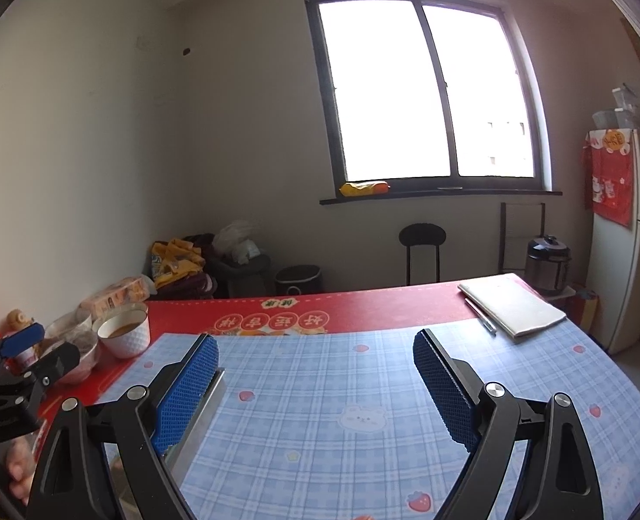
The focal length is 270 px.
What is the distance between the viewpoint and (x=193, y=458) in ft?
0.832

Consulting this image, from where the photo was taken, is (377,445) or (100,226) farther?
(100,226)

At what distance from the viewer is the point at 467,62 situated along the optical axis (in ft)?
3.782

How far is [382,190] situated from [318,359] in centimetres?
104.4

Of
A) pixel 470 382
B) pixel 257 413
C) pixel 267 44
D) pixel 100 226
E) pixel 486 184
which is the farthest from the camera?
pixel 486 184

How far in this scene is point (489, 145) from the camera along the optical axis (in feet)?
4.282

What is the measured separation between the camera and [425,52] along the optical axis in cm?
117.0

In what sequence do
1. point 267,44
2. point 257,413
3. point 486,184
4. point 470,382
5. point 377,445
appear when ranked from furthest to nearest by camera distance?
point 486,184
point 267,44
point 257,413
point 377,445
point 470,382

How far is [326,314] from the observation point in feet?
2.069

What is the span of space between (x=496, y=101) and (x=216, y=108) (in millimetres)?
1720

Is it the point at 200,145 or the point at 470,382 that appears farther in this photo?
the point at 200,145

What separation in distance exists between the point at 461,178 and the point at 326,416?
4.893 ft

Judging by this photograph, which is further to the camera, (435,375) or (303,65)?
(303,65)

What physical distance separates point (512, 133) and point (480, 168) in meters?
0.389

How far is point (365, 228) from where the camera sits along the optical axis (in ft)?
4.543

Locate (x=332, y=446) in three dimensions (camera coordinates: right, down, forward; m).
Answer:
(0.017, 0.234, 0.278)

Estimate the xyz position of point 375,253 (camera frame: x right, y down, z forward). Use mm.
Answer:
(293, -33, 1412)

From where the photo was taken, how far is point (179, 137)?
1305 mm

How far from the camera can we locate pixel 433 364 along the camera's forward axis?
8.9cm

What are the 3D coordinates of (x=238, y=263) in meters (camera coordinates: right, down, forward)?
(-0.389, 0.018, 1.242)

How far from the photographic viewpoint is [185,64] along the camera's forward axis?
1198 millimetres

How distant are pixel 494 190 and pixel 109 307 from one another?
6.101ft

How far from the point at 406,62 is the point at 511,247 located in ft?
4.137
